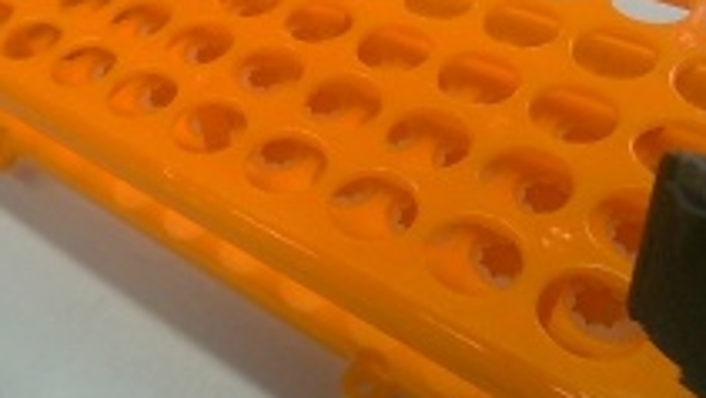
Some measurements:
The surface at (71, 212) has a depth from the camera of 215mm.
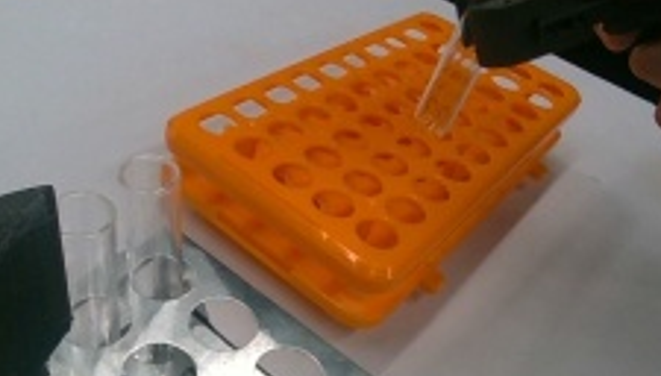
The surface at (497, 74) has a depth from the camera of 402mm.
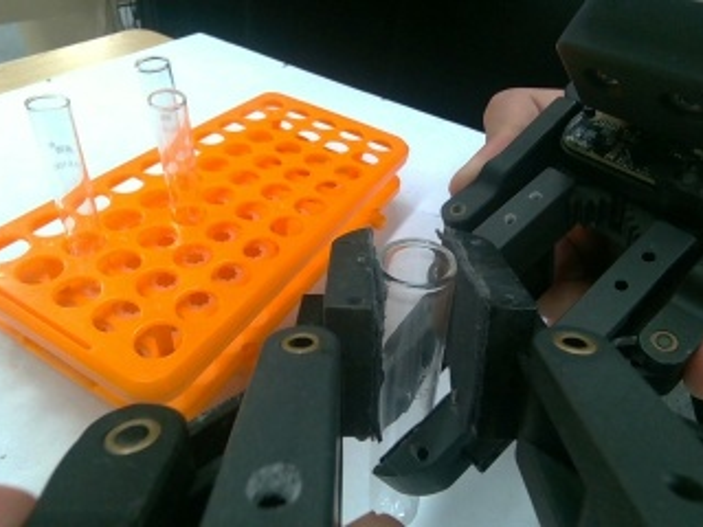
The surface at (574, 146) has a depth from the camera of 127mm.
